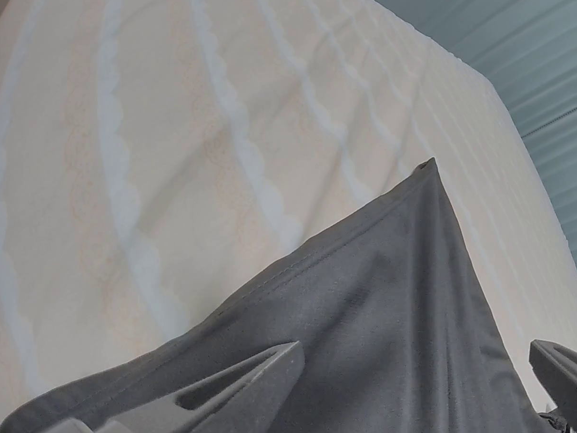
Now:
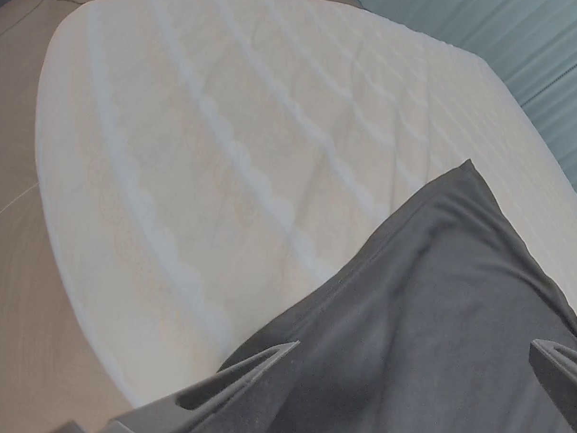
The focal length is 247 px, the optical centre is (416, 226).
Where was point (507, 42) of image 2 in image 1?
[518, 70]
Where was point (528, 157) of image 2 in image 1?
[521, 188]
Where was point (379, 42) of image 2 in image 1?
[372, 27]
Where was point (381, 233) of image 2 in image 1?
[279, 262]
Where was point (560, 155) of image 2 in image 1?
[553, 193]
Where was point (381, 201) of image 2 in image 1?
[297, 212]
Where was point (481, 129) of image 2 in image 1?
[474, 147]
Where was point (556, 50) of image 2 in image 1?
[566, 86]
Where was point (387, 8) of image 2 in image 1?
[404, 17]
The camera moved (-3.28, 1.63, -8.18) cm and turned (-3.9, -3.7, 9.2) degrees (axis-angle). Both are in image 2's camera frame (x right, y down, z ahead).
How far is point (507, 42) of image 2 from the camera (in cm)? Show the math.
Same point in image 1: (518, 70)
Lens distortion: too large to triangulate
Depth ≈ 122.1 cm
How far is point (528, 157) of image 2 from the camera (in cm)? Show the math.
Same point in image 1: (521, 188)
Lens distortion: too large to triangulate
Depth ≈ 70.9 cm
